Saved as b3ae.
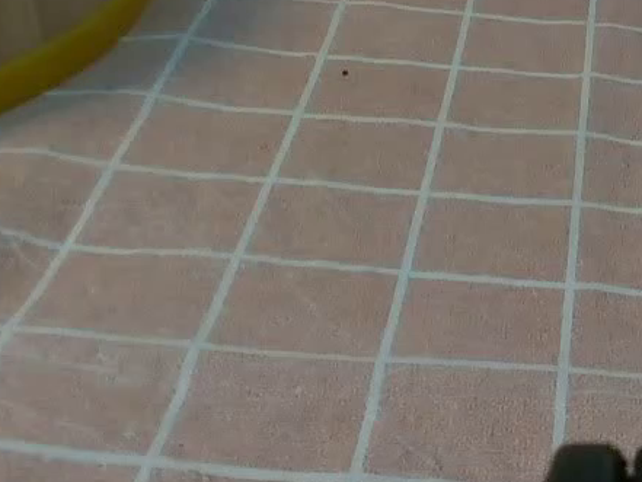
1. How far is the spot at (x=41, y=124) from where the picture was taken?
Approx. 448 millimeters.
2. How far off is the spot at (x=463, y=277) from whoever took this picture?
Approx. 376 millimeters.
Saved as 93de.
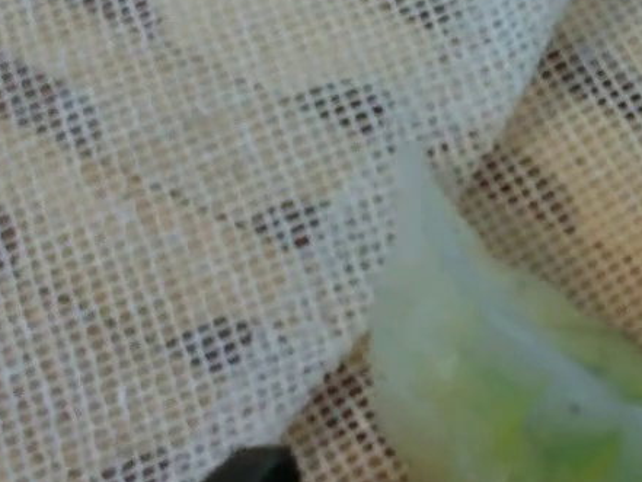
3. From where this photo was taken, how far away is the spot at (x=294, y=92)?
Approx. 144 millimeters.
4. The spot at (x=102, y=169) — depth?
Approx. 145 millimeters.
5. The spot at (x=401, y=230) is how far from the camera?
Approx. 136 millimeters.
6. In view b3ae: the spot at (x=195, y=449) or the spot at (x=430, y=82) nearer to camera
The spot at (x=195, y=449).
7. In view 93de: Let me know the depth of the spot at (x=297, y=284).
Approx. 138 millimeters.
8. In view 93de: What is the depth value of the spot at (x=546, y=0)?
Approx. 142 millimeters.
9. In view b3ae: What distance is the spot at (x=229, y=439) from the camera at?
Approx. 333 millimeters.
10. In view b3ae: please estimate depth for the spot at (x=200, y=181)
Approx. 420 millimeters.
